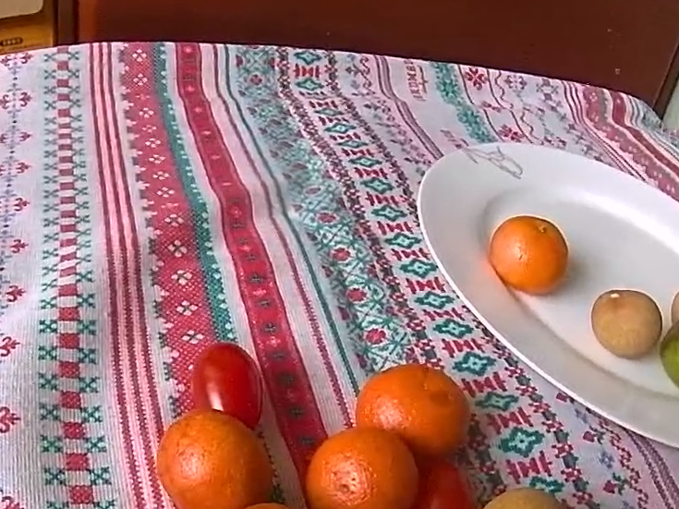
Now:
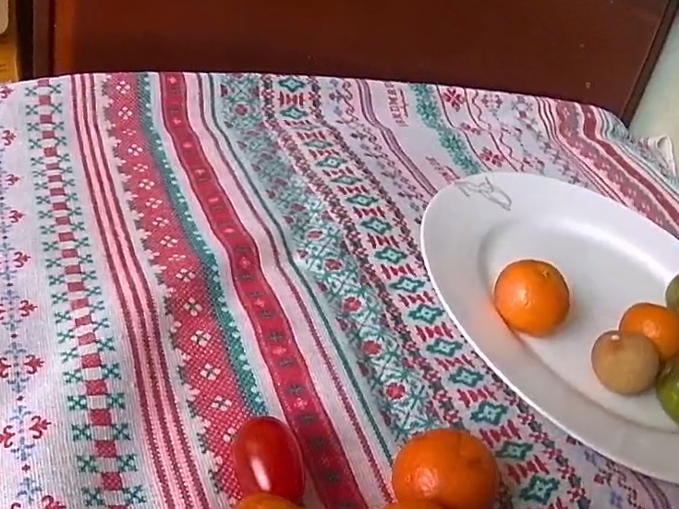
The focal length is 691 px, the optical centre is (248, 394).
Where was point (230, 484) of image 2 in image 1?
[187, 409]
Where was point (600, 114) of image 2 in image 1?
[631, 101]
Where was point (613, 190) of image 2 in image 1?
[637, 171]
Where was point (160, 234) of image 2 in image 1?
[158, 185]
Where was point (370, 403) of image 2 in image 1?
[347, 345]
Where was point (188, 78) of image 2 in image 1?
[204, 49]
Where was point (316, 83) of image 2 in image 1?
[333, 57]
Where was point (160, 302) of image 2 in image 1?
[145, 243]
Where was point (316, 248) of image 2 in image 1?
[312, 202]
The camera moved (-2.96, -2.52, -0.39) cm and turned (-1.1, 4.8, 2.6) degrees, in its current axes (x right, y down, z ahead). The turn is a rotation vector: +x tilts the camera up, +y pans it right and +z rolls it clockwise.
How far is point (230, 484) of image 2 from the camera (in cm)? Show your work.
Match in image 1: (187, 409)
Lens distortion: small
With the camera's turn undone = (187, 409) rotated by (1.1, -4.8, -2.6) degrees = (129, 400)
Parallax in x = 129 - 230 = -101 px
Pixels from centre = 129 - 248 = -119 px
Depth = (focal length * move right - pixels from centre * move ahead) / parallax = (691 * (-2.96) - (-119) * (-0.39)) / (-101) = (-2045.36 - 46.41) / (-101) = -2091.77 / (-101) = 20.7 cm
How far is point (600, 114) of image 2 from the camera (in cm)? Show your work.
Match in image 1: (631, 101)
Lens distortion: too large to triangulate
Estimated depth: about 44.7 cm
